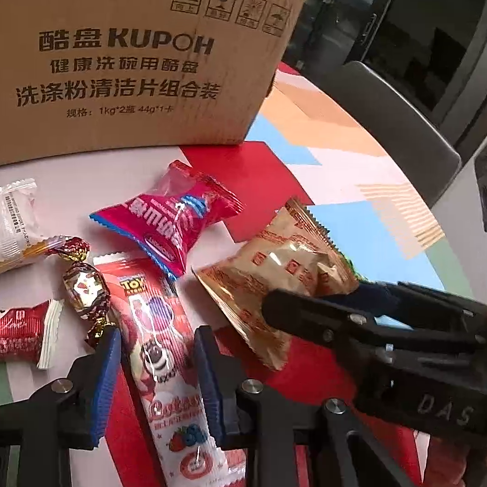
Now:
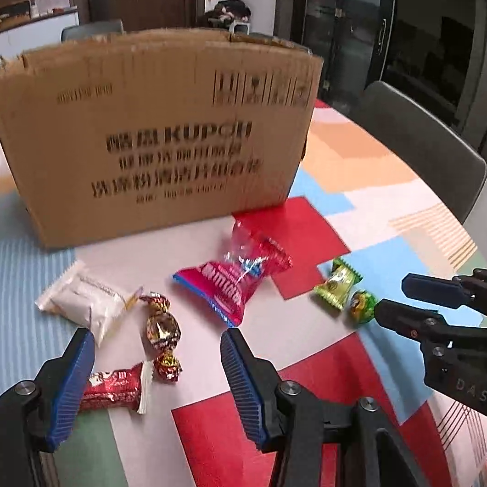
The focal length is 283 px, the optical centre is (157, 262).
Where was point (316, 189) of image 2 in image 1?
[278, 138]
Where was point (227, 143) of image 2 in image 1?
[182, 58]
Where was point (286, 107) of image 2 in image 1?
[256, 30]
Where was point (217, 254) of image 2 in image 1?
[152, 187]
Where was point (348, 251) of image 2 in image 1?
[311, 203]
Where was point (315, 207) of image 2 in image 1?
[276, 154]
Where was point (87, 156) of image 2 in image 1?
[15, 55]
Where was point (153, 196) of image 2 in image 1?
[87, 110]
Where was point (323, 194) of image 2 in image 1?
[285, 144]
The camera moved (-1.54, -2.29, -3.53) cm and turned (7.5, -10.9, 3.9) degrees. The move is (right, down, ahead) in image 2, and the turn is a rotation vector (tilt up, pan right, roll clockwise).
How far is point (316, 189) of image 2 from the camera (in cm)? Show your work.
Match in image 1: (278, 138)
Lens distortion: too large to triangulate
Depth by eye ≈ 27.9 cm
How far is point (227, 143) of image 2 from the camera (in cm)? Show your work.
Match in image 1: (182, 58)
Lens distortion: too large to triangulate
Depth by eye ≈ 18.6 cm
